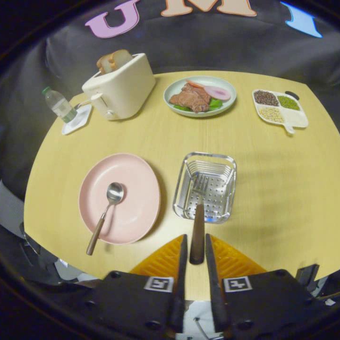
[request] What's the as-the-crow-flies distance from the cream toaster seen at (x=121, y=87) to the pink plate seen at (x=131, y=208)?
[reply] Estimated: 32.0 cm.
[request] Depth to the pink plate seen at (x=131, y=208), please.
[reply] 30.9 cm or so.
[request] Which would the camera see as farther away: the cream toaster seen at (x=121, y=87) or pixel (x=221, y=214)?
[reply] The cream toaster seen at (x=121, y=87) is the farther one.
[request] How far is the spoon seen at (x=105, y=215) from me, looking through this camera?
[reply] About 29.0 cm.
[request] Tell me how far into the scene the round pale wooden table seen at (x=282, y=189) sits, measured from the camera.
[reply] About 25.2 cm.
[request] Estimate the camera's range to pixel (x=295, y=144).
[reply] Maybe 28.1 cm.
